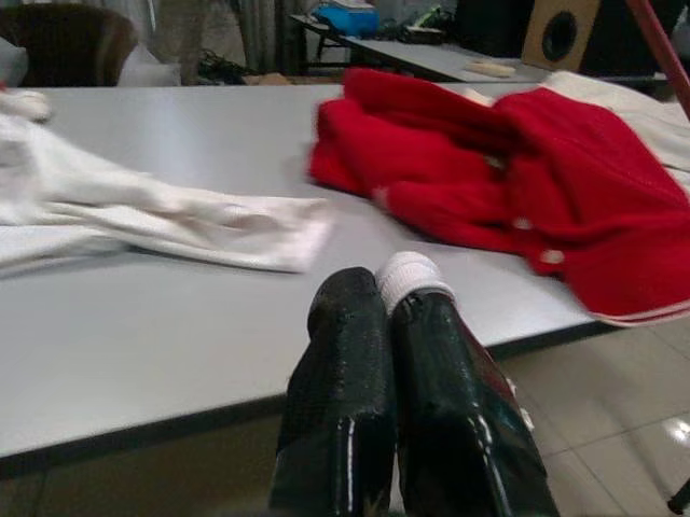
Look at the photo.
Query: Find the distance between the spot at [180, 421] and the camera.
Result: 191 mm
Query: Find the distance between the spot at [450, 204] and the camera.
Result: 339 mm
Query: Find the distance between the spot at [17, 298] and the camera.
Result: 243 mm
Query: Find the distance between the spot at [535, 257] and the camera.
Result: 324 mm
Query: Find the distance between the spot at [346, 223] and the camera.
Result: 348 mm
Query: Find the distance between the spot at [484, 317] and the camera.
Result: 263 mm
